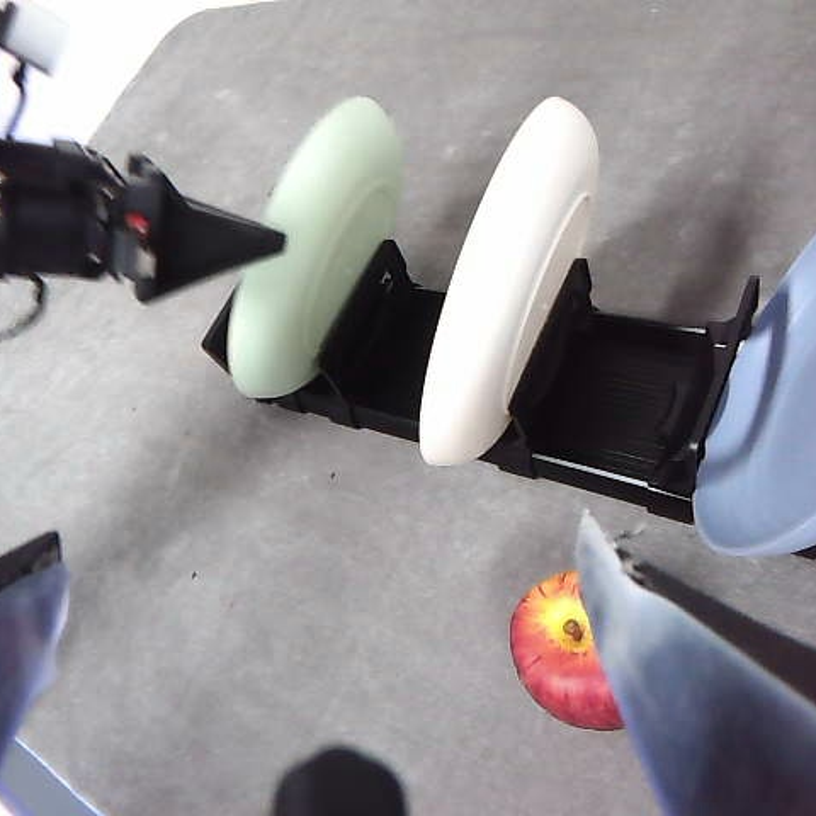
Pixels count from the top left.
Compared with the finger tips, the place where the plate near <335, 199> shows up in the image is higher.
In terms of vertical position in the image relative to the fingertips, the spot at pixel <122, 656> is further down.
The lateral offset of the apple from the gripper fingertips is 10.5 cm right.
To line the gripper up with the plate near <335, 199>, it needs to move 0.5 cm right.
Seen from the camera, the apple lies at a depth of 35.1 cm.
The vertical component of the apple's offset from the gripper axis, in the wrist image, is 16.4 cm down.
